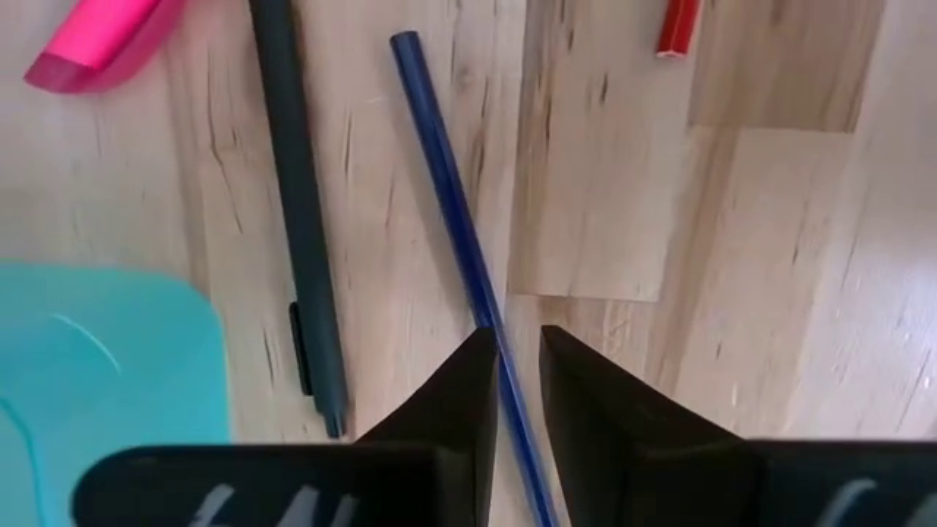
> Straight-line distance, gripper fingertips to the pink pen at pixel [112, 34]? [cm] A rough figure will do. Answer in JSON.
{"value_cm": 13}
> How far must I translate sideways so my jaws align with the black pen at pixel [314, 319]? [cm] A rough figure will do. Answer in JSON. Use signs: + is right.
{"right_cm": -6}
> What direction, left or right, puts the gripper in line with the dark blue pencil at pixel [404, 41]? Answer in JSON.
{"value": "left"}
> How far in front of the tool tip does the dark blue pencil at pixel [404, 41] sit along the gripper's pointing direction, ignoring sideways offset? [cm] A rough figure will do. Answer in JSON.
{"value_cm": 4}
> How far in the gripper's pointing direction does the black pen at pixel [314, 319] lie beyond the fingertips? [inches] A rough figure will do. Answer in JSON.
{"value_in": 1}
